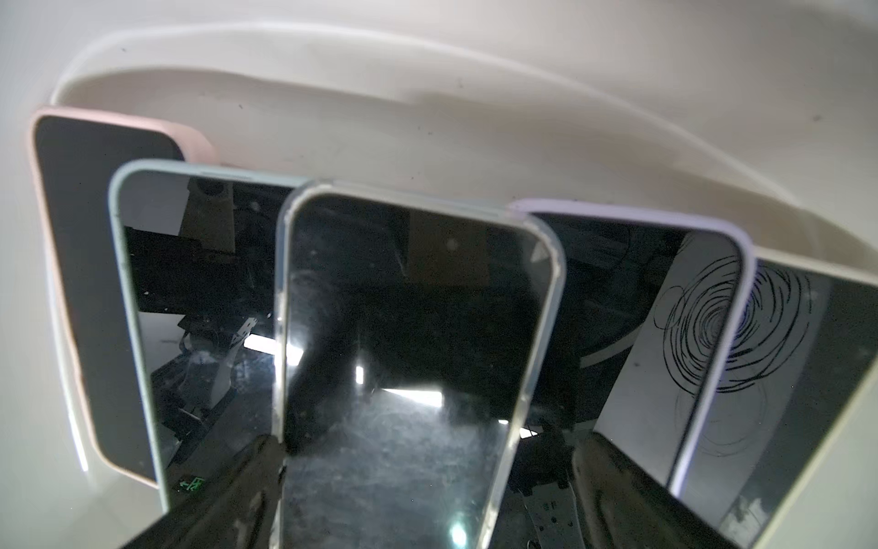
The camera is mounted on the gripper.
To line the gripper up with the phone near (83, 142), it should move 11.9 cm left and 7.9 cm up.
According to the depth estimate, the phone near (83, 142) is 10.5 cm from the camera.
